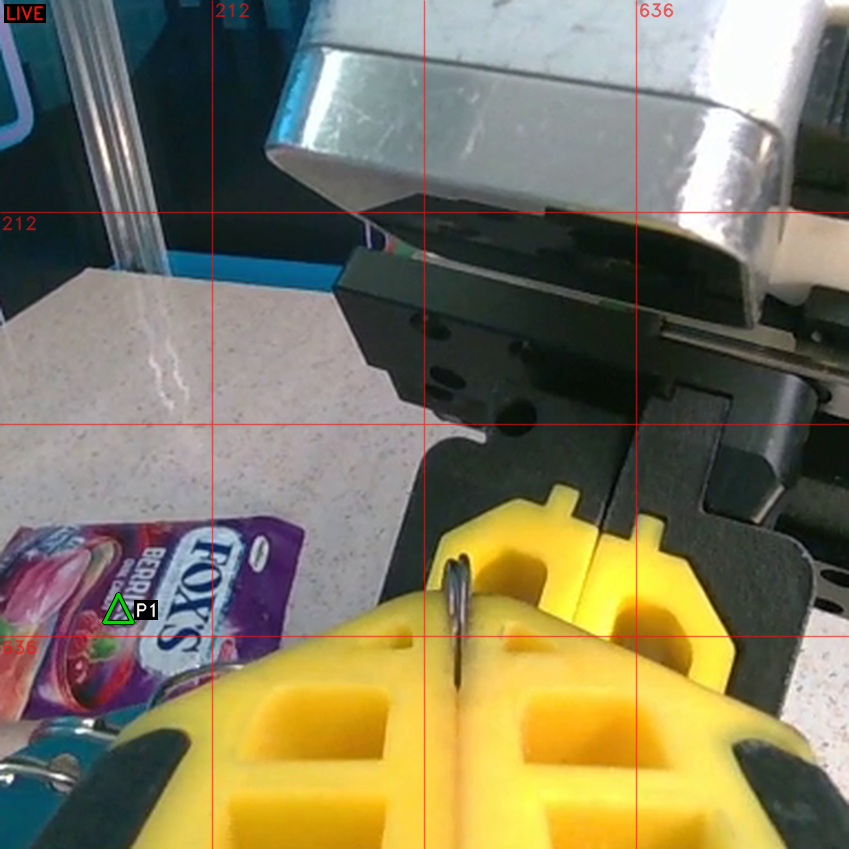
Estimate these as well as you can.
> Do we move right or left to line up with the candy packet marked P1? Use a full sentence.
The candy packet marked P1 is positioned to the gripper's left.
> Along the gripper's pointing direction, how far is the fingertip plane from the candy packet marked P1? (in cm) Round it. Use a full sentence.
To be level with the candy packet marked P1, the gripper must still advance 23 cm.
